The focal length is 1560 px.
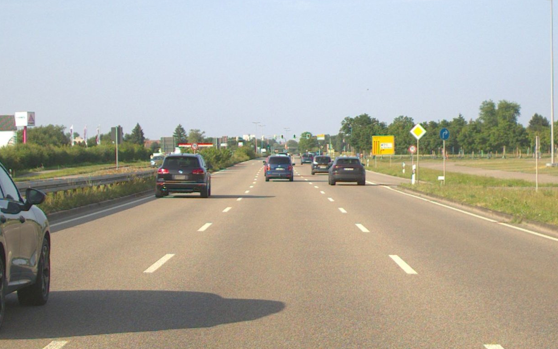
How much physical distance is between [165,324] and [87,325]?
0.71 m

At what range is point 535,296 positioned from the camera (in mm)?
17593

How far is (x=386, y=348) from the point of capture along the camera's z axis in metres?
12.6

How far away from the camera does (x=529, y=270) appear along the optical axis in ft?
70.3

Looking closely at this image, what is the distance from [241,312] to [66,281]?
414 cm

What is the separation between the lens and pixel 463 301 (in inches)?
662

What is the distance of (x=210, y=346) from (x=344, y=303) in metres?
4.05

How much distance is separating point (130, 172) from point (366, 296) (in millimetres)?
40807

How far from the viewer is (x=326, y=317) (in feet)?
49.4

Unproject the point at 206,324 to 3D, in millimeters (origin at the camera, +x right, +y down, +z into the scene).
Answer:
(-659, 1367, 14289)

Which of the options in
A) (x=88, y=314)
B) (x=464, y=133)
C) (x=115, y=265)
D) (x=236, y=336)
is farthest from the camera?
(x=464, y=133)

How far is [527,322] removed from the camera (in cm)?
1456

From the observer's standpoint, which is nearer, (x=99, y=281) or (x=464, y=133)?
(x=99, y=281)

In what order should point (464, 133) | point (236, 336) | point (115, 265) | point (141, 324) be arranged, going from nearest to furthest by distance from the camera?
point (236, 336) < point (141, 324) < point (115, 265) < point (464, 133)

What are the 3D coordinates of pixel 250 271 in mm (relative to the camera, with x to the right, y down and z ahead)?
(-384, 1294, 20917)

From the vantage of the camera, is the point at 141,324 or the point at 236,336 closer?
the point at 236,336

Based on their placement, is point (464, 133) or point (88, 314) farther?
point (464, 133)

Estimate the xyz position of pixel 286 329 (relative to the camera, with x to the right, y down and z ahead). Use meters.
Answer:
(0.06, 1.38, 14.01)

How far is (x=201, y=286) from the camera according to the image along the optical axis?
18.4 m

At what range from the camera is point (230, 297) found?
56.1 ft

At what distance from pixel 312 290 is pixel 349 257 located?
5.90 m

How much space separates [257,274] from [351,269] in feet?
5.30

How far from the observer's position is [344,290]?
18.1 metres
